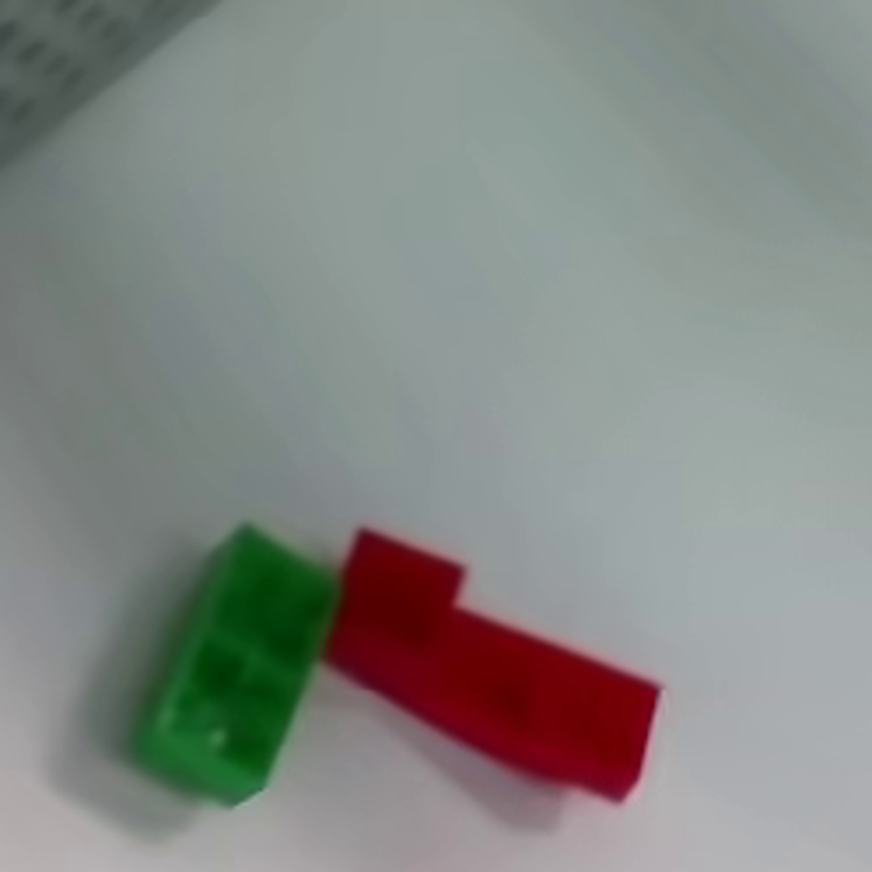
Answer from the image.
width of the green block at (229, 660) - 1.8 cm.
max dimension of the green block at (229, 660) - 3.3 cm.
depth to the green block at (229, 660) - 26.4 cm.
